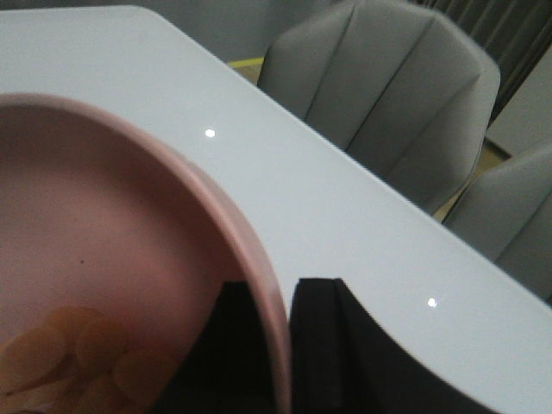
**Question:** the surface at x=141, y=296 or the surface at x=425, y=44 nearer to camera
Use a full sentence.
**Answer:** Looking at the surface at x=141, y=296 and the surface at x=425, y=44, the camera sits closer to the surface at x=141, y=296.

**Question:** How far does the surface at x=542, y=194 lie from the point of view of this shot? Use mm. Use a full sentence.
**Answer:** Relative to the camera, the surface at x=542, y=194 sits at a depth of 767 mm.

**Question:** Depth to the surface at x=417, y=61, please. Use mm. Use a full sentence.
**Answer:** Measured from the camera, the surface at x=417, y=61 is 861 mm away.

**Question:** Is the surface at x=140, y=55 nearer to the camera than the surface at x=519, y=379, or the other way round? Use a full sentence.
**Answer:** In the comparison between the surface at x=519, y=379 and the surface at x=140, y=55, the closer to the camera is the surface at x=519, y=379.

**Question:** Can you estimate how far the surface at x=141, y=296 is from the surface at x=140, y=55? Use mm. Use a full sentence.
**Answer:** The surface at x=140, y=55 and the surface at x=141, y=296 are 629 mm apart.

**Question:** What's the depth to the surface at x=213, y=383? Use mm. Use a full sentence.
**Answer:** In this image, the depth of the surface at x=213, y=383 is roughly 74 mm.

